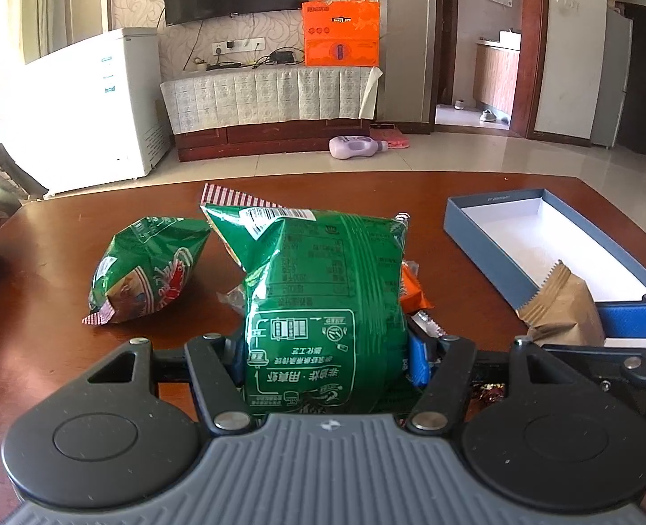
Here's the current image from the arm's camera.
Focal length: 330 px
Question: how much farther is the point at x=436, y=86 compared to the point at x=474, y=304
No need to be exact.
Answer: 1698 millimeters.

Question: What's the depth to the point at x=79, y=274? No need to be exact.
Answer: 320 millimeters.

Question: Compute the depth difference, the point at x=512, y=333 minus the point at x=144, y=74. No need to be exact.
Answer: -1225 millimeters.

